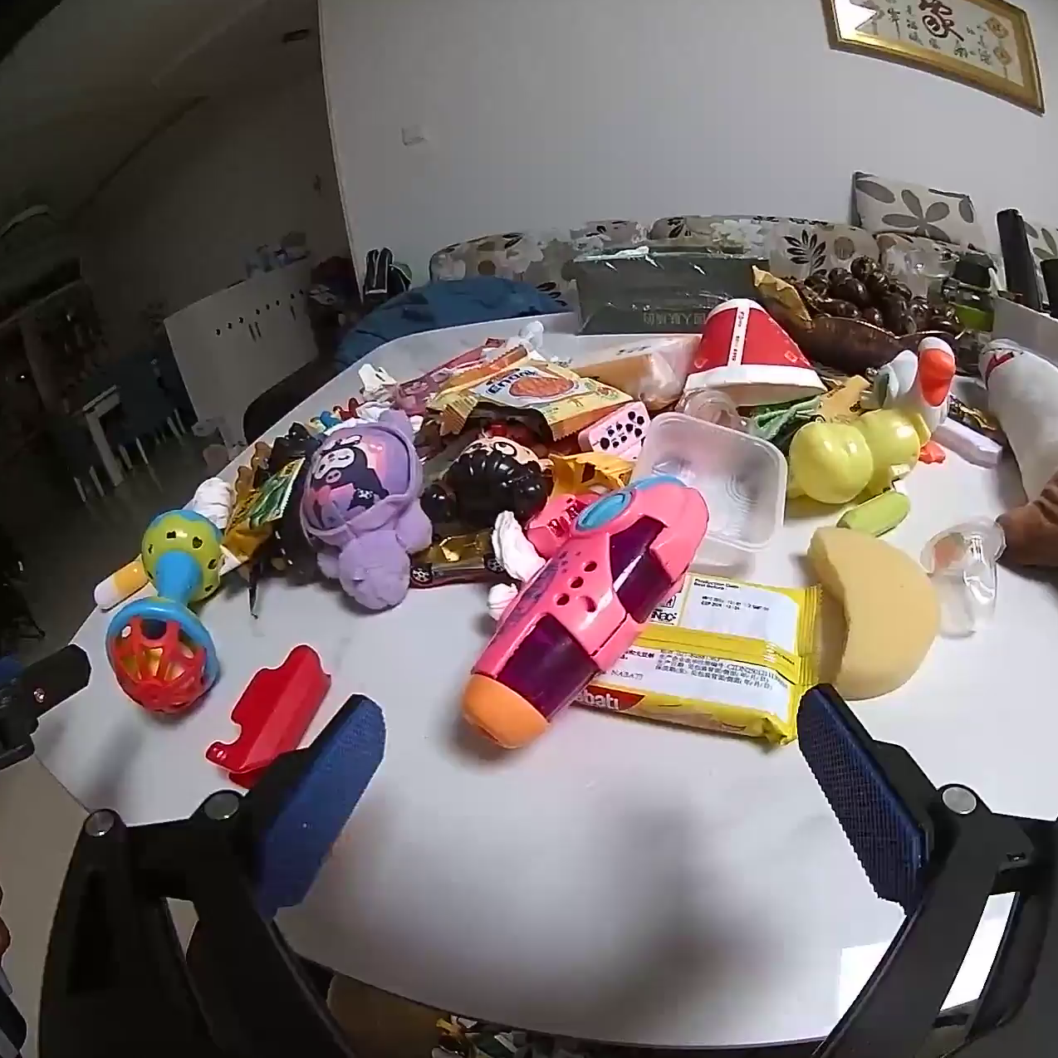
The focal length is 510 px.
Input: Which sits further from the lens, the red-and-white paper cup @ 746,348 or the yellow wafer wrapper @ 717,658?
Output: That's the red-and-white paper cup.
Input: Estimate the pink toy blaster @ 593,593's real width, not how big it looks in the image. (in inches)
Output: Maybe 1.6 in.
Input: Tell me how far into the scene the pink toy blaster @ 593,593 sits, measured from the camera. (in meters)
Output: Its depth is about 0.163 m.
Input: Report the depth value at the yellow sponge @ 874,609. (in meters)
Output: 0.188 m, roughly.
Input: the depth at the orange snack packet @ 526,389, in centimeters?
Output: Looks like 28.9 cm.
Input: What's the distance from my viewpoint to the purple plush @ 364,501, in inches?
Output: Depth: 9.0 in.
